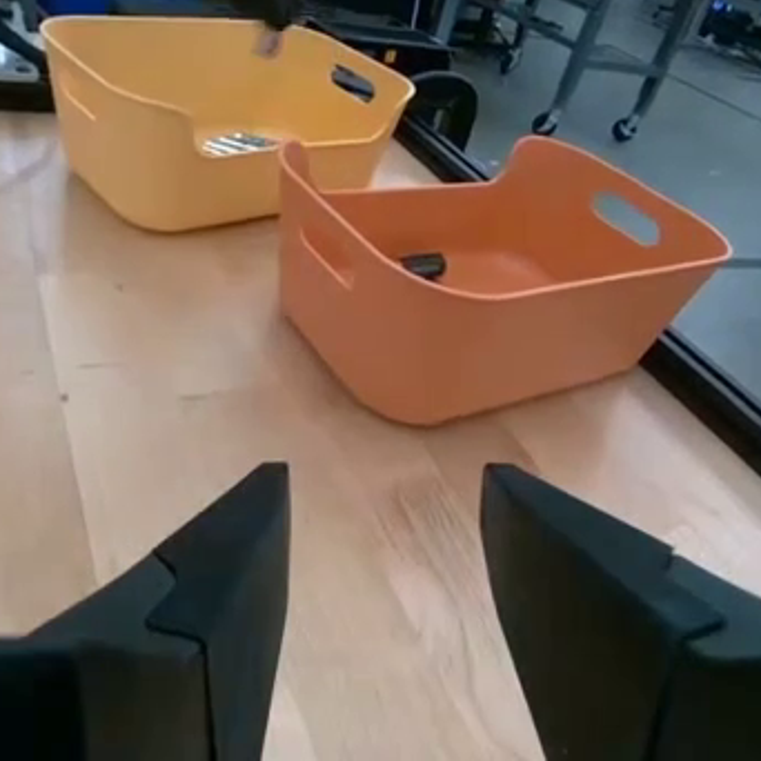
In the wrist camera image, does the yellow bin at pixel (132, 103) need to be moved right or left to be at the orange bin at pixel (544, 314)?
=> right
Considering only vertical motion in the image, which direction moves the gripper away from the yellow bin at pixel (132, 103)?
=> down
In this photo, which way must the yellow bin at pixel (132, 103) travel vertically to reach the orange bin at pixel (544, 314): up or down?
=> down
